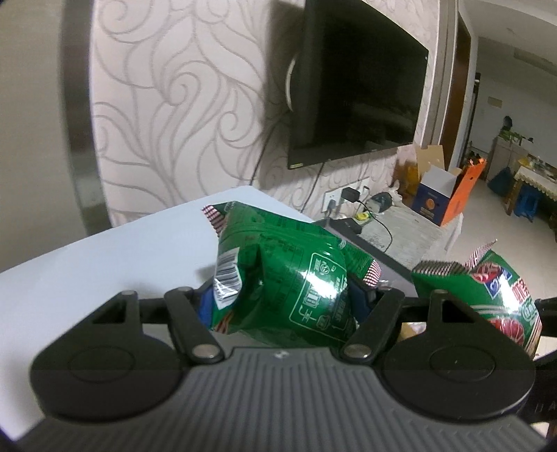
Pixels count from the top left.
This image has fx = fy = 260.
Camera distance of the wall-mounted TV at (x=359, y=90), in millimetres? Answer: 689
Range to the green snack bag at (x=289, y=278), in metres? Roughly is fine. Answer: 0.11
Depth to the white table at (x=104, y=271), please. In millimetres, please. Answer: 267
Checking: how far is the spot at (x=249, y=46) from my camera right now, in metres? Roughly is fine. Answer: 0.49
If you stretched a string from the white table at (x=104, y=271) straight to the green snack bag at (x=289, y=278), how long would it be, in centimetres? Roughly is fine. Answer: 28
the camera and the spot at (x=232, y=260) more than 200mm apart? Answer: No
